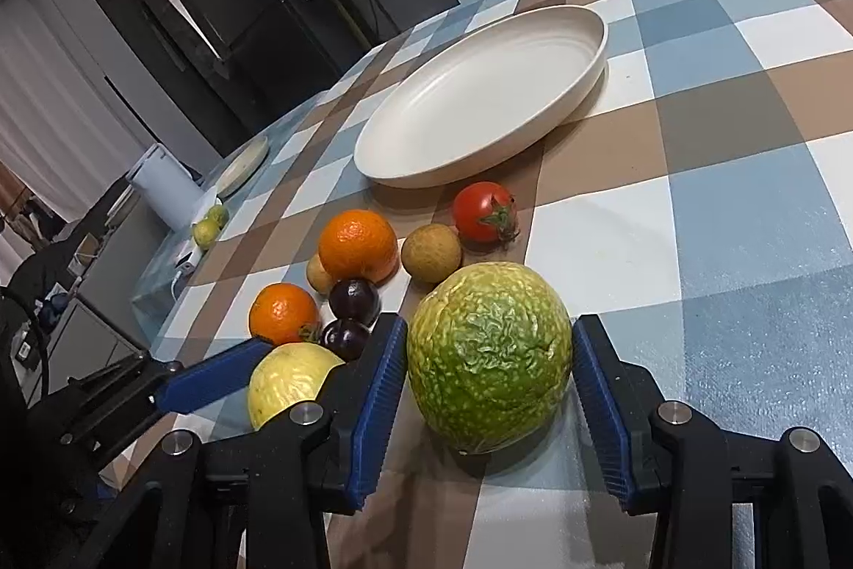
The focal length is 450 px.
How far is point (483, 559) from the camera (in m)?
0.11
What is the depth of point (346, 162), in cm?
39.2
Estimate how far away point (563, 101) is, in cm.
22.6
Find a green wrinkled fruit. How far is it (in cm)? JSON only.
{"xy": [489, 347], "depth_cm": 9.8}
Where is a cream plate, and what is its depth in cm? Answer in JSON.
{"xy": [486, 98], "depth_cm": 32.6}
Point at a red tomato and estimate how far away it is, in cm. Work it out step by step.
Position in the image: (486, 208)
Opposite edges: (452, 212), (515, 212)
Size in the image = 515 - 452 = 63 px
Actual size ~ 2.9 cm
Depth = focal length * actual size / size in the image = 450 * 2.9 / 63 = 20.7 cm
